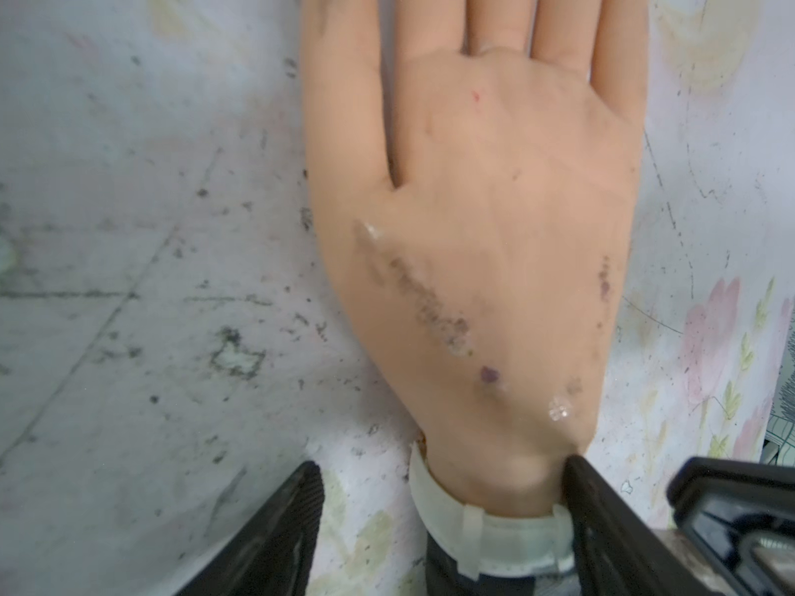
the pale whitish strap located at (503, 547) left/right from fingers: 0.016 meters right
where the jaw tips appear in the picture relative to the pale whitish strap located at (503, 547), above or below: above
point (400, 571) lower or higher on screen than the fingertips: lower
